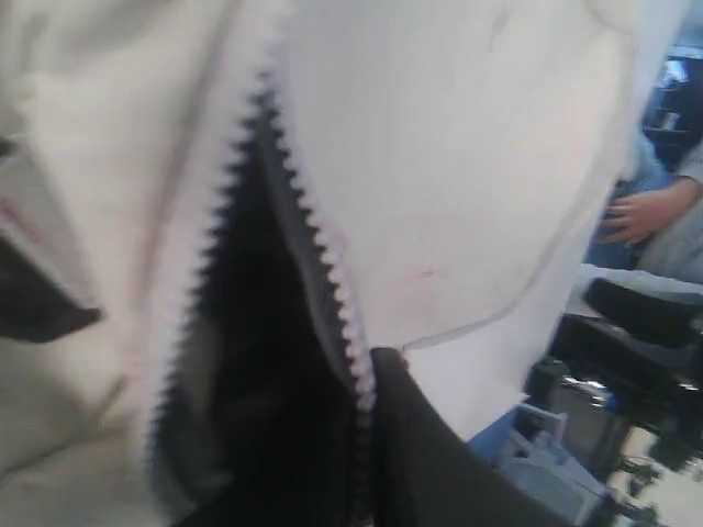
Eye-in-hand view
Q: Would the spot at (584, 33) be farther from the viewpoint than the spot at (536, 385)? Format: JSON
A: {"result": false}
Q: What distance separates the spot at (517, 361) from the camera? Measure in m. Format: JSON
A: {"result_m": 0.667}
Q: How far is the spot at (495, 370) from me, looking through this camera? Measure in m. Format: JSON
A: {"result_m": 0.600}
